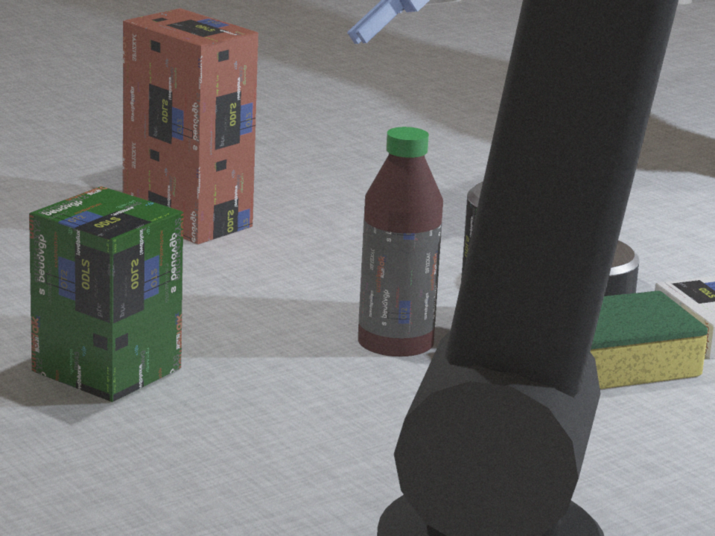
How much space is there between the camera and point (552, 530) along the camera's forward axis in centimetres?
114.5

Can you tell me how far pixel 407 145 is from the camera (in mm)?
1421

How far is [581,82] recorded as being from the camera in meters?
1.021

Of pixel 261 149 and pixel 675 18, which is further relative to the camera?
pixel 675 18

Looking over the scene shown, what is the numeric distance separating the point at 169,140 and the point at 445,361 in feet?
1.903

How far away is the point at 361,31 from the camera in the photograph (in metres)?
1.531

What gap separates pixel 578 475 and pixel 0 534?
359 mm

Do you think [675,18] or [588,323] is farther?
[675,18]

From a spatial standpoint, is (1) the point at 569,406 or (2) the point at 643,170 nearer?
(1) the point at 569,406

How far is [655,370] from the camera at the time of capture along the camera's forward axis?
4.731ft

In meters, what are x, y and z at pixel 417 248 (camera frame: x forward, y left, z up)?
(1.438, -0.043, 0.014)

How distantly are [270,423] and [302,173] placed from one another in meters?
0.506

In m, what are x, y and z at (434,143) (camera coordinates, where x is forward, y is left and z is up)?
(1.925, -0.074, 0.120)

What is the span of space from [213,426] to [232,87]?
1.234 ft

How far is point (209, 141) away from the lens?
5.341 feet

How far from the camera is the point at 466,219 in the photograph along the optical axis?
58.47 inches

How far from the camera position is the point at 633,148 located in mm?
1051

